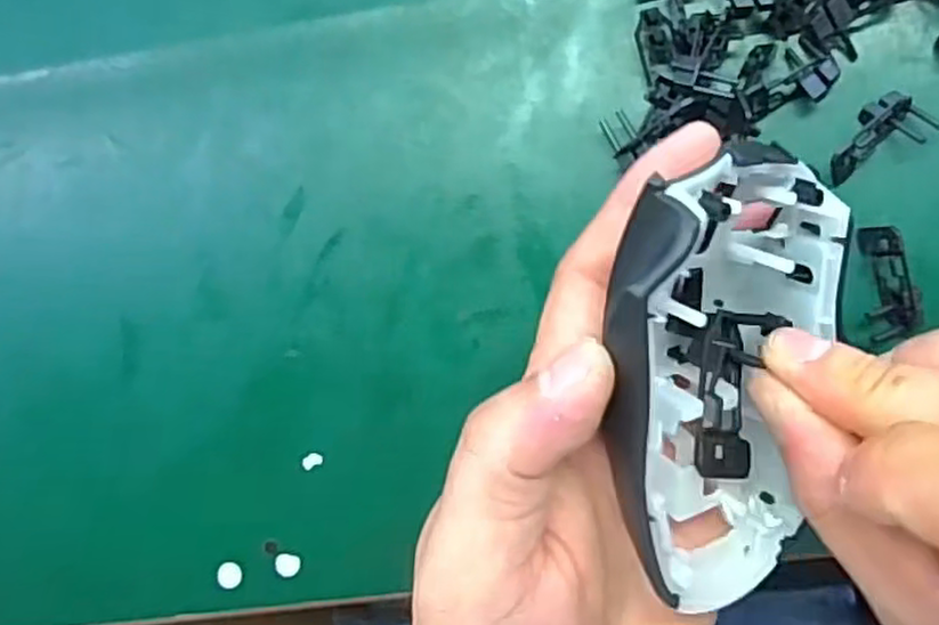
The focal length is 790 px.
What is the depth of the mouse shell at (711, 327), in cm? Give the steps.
Edges: (754, 140), (666, 604)
True span: about 12.0 cm
Span in pixels = sqrt((754 - 666)^2 + (604 - 140)^2) = 472 px
Depth = focal length * true span / span in pixels = 790 * 12.0 / 472 = 20.1 cm
